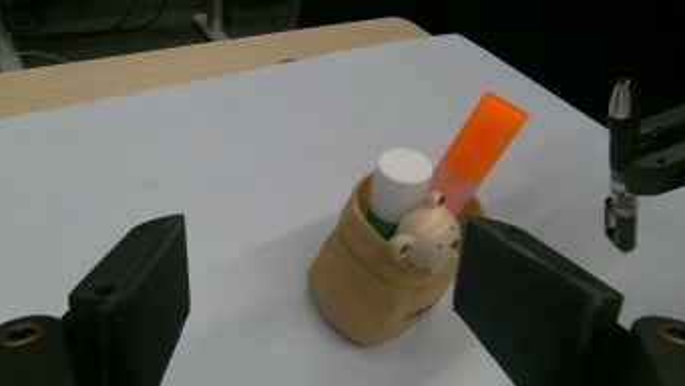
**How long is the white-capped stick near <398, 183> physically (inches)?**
1.6 inches

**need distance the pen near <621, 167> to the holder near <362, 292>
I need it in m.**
0.139 metres

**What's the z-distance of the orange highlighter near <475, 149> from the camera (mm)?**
219 millimetres

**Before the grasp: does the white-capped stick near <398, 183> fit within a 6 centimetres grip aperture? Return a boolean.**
True

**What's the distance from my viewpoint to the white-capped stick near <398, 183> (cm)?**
19.3 centimetres

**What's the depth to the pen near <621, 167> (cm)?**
20.8 centimetres

